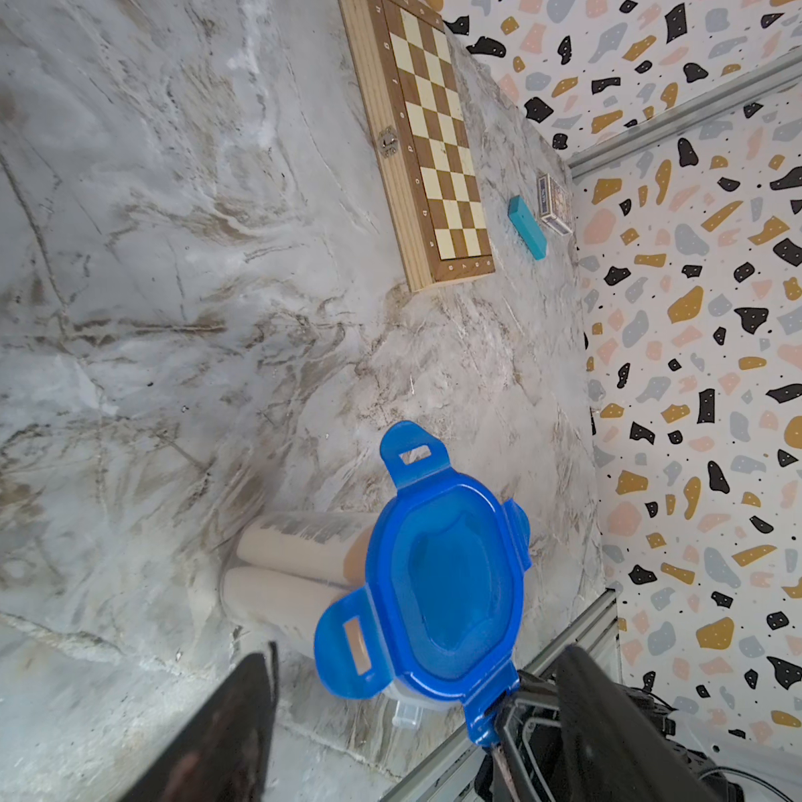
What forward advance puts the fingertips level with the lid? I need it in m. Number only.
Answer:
0.059
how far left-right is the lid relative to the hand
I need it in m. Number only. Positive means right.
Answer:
+0.002
